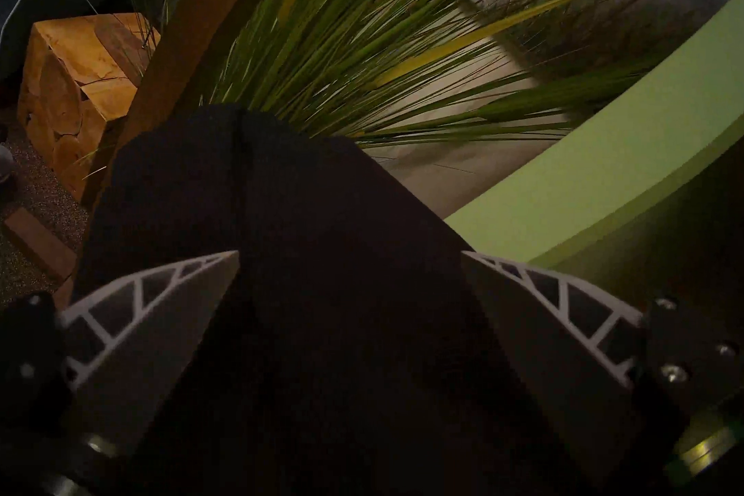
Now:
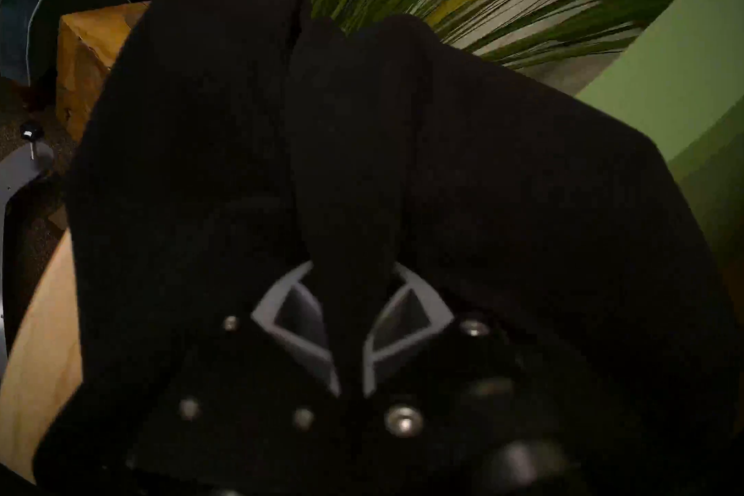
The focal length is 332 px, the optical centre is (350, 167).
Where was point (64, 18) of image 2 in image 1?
[36, 25]
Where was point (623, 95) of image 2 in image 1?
[480, 227]
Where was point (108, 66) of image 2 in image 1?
[75, 80]
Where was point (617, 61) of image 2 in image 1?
[482, 201]
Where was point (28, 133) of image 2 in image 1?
out of view
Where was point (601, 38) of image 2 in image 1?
[523, 119]
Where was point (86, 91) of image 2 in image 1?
[50, 100]
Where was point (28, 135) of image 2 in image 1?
out of view
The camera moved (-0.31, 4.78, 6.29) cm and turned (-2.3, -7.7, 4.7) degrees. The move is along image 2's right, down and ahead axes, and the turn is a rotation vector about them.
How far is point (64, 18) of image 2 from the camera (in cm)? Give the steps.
In image 1: (36, 25)
Lens distortion: too large to triangulate
Estimated depth ≈ 68.2 cm
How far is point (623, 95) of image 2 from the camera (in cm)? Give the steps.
In image 1: (480, 227)
Lens distortion: too large to triangulate
Estimated depth ≈ 11.4 cm
